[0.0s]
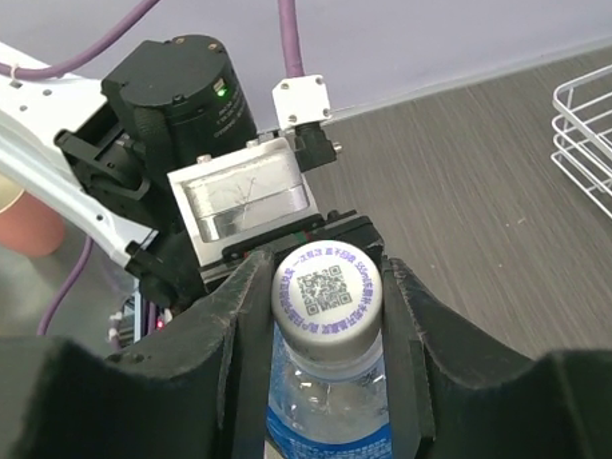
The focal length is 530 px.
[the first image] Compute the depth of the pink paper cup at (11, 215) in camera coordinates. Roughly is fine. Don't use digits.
sixty-two centimetres
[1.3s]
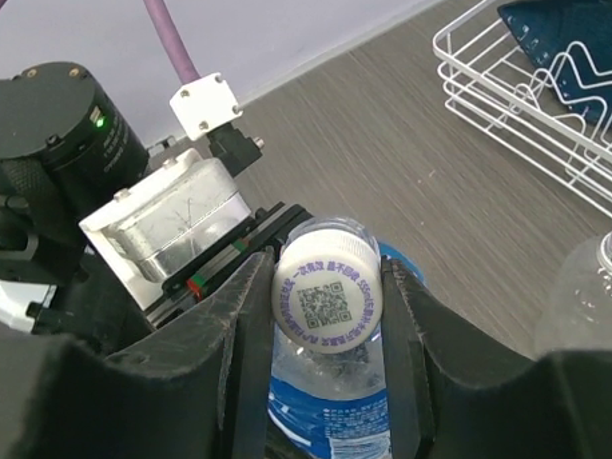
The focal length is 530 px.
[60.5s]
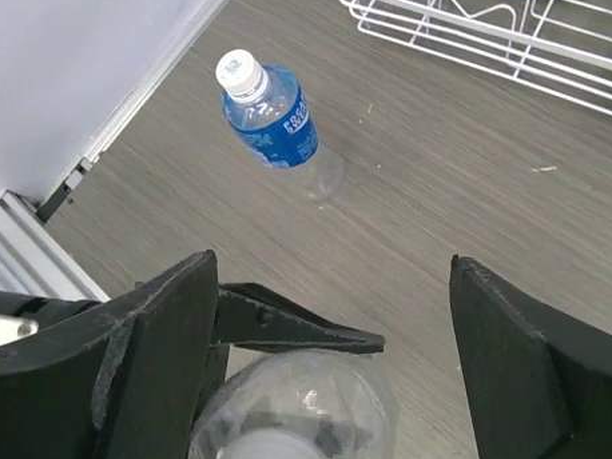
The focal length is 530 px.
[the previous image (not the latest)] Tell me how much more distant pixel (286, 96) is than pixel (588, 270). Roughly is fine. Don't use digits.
thirty-eight centimetres
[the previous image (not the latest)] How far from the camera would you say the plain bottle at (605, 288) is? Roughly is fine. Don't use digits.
thirty-two centimetres
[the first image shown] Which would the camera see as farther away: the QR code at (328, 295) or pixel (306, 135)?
pixel (306, 135)
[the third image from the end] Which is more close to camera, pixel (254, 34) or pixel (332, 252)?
pixel (332, 252)
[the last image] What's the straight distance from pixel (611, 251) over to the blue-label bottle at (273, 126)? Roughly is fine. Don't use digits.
thirty-one centimetres
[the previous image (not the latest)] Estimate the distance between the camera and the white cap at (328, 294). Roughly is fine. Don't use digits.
thirteen centimetres
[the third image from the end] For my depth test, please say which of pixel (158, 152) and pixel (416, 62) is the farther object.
pixel (416, 62)
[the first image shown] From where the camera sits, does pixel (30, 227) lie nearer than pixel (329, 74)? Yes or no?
yes
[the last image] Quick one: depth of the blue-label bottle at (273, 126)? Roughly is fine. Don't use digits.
thirty-eight centimetres
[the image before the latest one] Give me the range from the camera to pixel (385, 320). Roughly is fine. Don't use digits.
fourteen centimetres
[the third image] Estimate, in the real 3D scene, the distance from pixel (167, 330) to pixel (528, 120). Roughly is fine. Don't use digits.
forty-seven centimetres
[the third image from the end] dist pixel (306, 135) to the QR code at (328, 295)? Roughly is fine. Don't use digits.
nine centimetres
